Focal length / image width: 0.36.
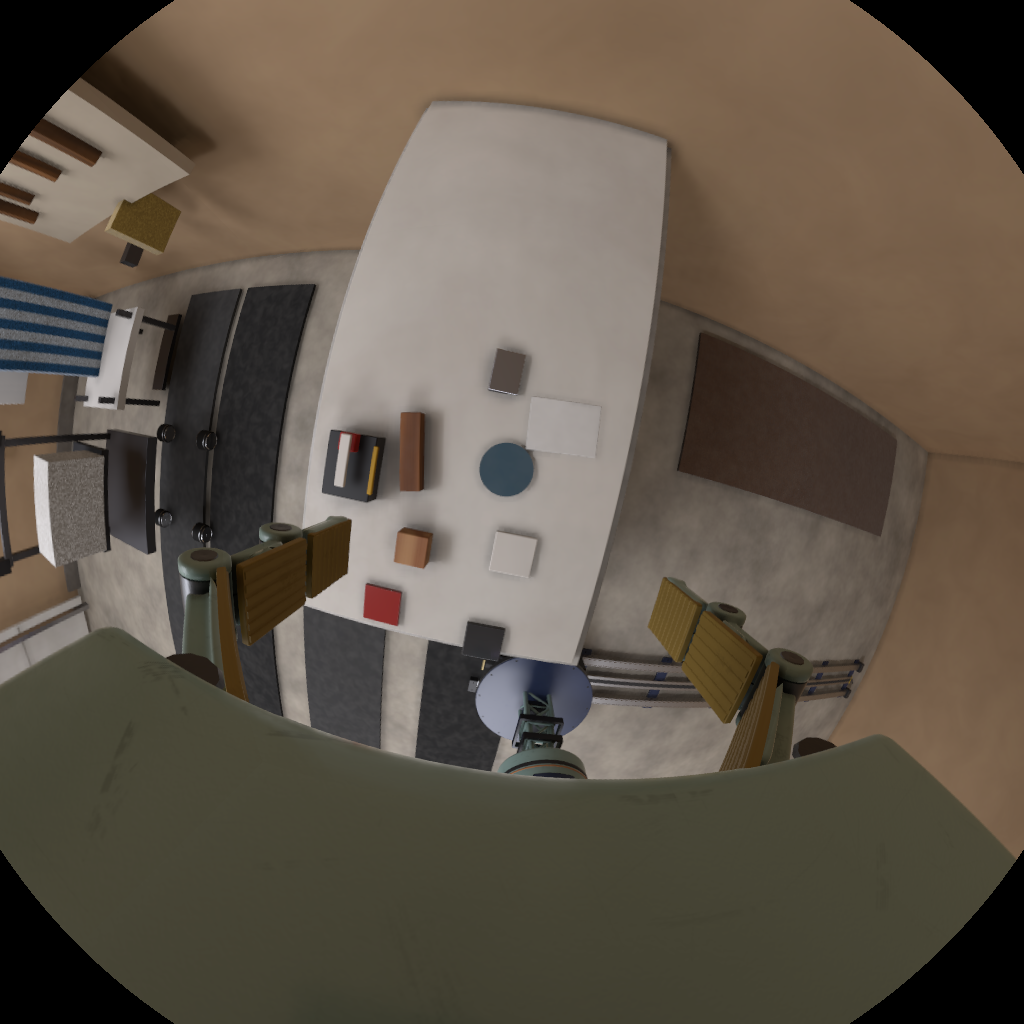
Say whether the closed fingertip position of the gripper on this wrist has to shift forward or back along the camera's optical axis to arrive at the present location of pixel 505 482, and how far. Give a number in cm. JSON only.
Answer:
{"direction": "forward", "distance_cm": 41.6}

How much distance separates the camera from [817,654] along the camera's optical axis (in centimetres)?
168.4

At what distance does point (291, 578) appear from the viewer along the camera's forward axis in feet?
0.435

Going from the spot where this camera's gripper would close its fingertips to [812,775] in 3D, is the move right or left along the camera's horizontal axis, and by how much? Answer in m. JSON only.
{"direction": "right", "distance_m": 0.039}

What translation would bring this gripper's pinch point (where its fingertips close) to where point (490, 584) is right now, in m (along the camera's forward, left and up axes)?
(0.452, 0.034, -0.093)

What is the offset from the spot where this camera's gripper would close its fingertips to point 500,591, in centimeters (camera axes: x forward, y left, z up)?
(45.4, 1.7, -10.7)

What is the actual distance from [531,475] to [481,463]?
3.36 inches

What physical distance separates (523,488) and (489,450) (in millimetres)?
85

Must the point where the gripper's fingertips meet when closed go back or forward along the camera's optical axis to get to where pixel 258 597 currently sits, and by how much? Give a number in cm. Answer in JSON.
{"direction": "back", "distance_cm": 8.7}

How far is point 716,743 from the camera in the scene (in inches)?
69.79

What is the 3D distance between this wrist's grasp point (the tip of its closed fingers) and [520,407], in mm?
454

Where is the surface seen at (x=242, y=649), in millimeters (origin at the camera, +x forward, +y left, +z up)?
(1622, 1544, -788)

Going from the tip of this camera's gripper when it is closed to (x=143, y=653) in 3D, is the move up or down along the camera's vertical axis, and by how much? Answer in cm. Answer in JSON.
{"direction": "up", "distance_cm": 2.0}

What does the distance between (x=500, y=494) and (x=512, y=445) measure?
84 millimetres

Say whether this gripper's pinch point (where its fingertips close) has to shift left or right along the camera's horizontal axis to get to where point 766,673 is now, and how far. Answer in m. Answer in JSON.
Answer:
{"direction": "right", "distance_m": 0.091}

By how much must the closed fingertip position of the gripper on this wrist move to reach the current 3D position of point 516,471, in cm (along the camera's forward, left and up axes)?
(41.3, -1.1, 10.3)

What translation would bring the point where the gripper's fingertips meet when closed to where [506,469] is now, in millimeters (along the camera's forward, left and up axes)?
(412, 5, 106)

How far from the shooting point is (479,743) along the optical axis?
1701 millimetres

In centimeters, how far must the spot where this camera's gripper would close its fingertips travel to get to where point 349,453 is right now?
44.9

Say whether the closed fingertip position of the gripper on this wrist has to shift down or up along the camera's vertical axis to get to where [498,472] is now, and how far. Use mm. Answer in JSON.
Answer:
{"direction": "up", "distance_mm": 101}
